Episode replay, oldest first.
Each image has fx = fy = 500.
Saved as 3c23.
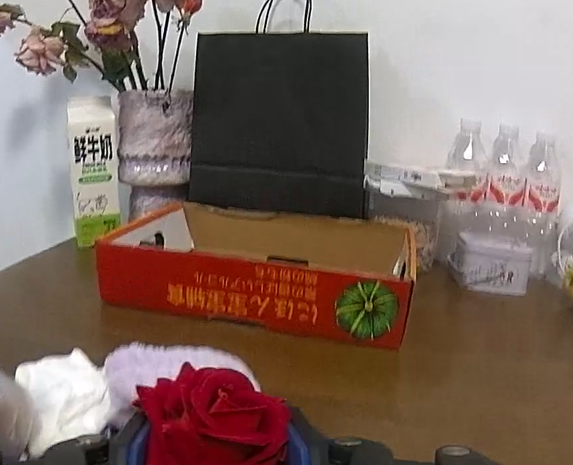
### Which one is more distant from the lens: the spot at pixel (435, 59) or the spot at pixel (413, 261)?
the spot at pixel (435, 59)

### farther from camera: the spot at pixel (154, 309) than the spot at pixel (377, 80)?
no

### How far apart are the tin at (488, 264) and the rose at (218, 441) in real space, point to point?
roughly 0.594 m

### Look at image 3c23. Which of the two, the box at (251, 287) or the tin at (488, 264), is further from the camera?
the tin

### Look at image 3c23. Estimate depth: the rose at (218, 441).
roughly 0.111 m

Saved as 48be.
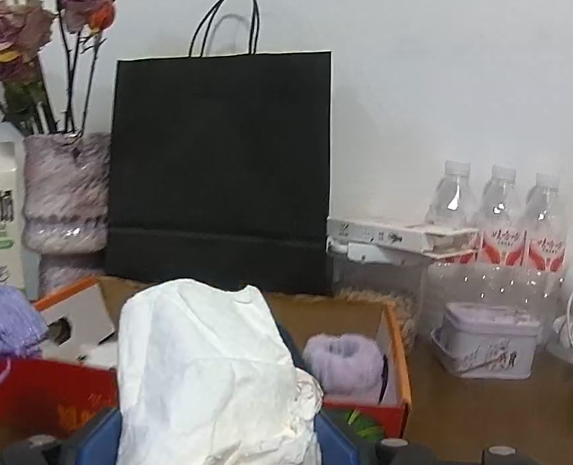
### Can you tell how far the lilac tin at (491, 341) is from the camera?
roughly 0.487 m

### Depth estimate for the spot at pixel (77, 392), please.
roughly 0.305 m

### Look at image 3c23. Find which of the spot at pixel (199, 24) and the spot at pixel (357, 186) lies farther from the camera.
the spot at pixel (199, 24)

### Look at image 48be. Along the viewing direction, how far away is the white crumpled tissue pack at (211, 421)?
roughly 0.123 m

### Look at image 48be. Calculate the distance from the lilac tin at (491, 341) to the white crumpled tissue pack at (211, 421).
roughly 0.440 m

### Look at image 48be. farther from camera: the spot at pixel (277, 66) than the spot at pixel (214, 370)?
yes

